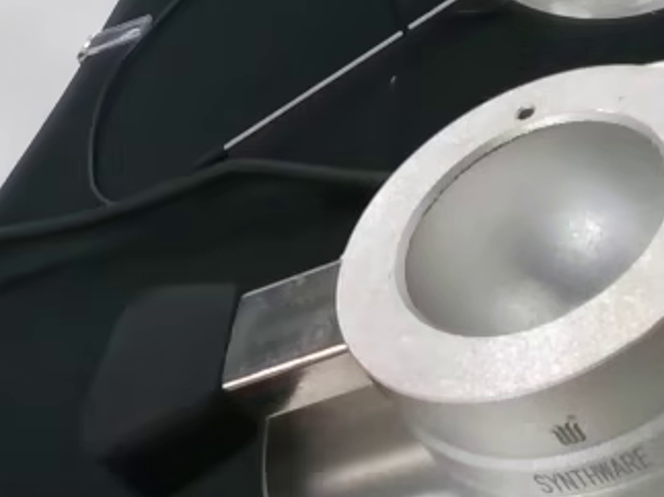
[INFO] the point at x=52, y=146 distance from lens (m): 0.633
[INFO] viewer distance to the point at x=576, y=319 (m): 0.192
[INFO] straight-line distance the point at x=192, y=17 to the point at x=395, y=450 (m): 0.461
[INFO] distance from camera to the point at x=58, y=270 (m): 0.541
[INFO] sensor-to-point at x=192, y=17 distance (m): 0.657
